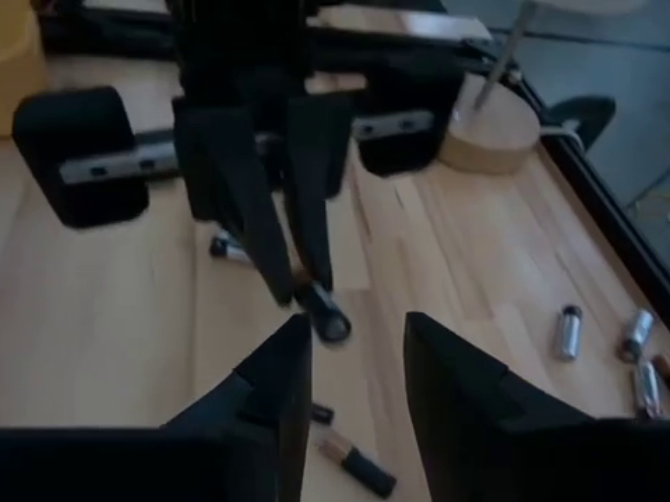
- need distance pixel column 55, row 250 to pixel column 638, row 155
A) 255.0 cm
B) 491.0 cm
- A
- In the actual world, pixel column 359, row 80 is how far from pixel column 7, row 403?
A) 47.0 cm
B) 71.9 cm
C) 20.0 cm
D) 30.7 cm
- A
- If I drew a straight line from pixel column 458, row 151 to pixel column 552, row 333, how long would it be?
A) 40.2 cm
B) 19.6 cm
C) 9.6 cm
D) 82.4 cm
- B
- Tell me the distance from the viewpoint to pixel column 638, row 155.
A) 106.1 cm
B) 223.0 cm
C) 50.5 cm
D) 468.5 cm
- B
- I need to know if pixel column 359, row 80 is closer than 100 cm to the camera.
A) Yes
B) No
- A
